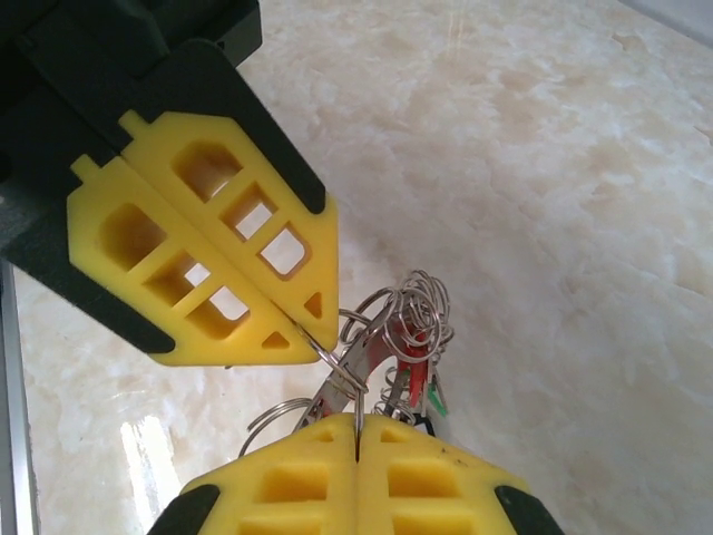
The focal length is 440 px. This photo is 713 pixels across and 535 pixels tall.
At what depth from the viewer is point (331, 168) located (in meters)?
0.400

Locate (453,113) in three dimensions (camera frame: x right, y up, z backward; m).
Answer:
(0.096, 0.157, -0.432)

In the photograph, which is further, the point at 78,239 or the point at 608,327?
the point at 608,327

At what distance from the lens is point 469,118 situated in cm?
42.5

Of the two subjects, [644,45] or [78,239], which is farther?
[644,45]

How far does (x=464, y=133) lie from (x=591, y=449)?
28.7 cm

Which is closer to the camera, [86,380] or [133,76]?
[133,76]

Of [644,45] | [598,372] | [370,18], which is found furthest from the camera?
[370,18]

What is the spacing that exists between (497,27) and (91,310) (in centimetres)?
56.4

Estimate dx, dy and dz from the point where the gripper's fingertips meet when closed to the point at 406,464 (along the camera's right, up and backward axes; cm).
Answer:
(0.7, 0.4, 2.2)

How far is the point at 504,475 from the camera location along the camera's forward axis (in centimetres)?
6.7

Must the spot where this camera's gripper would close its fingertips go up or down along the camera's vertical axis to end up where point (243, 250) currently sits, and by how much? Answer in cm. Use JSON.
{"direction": "up", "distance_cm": 4.0}

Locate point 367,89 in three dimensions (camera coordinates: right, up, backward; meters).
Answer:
(0.011, 0.193, -0.461)

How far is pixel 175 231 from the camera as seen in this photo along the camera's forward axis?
0.272 ft

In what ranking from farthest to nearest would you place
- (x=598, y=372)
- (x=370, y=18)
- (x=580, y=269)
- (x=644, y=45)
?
(x=370, y=18) > (x=644, y=45) > (x=580, y=269) > (x=598, y=372)

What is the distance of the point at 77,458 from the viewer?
274 millimetres

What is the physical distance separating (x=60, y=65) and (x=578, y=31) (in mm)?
572

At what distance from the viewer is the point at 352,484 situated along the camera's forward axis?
65 mm

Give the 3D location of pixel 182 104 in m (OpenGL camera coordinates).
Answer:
(-0.031, 0.030, -0.077)

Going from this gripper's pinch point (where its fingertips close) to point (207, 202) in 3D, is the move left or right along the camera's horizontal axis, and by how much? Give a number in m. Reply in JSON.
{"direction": "left", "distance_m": 0.029}

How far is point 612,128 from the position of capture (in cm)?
40.4

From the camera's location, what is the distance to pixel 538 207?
35.9 centimetres

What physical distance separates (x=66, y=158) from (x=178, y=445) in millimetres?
246

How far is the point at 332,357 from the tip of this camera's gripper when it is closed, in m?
0.022

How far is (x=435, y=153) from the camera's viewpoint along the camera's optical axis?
15.82 inches

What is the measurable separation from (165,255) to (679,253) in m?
0.370

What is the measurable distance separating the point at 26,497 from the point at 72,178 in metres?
0.288
